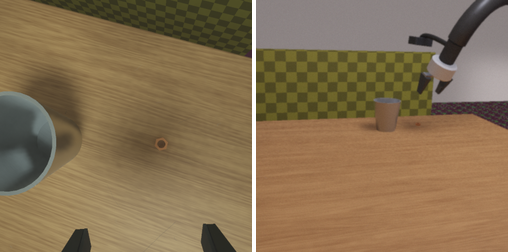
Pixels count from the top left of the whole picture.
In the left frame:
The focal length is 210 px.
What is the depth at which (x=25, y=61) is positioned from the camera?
26.0 centimetres

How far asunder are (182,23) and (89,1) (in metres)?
0.42

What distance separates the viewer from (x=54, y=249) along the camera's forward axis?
246 millimetres

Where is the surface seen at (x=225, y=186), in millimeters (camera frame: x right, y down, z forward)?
(106, 64, 221)

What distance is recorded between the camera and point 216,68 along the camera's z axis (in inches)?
8.94

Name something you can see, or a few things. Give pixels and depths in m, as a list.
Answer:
- nut (161,148): 0.226 m
- cup (18,142): 0.223 m

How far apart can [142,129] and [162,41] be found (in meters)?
0.10

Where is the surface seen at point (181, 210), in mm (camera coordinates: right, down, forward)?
(60, 91, 227)

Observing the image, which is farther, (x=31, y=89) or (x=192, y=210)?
(x=31, y=89)

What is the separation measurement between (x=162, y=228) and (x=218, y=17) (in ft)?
2.57

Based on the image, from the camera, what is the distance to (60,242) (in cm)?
24.5

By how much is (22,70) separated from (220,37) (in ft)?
2.82

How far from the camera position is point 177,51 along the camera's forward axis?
23.4cm

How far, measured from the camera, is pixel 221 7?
2.269ft

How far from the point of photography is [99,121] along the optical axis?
24.4 centimetres

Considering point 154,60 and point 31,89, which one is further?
point 31,89

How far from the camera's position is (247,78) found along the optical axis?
0.727ft
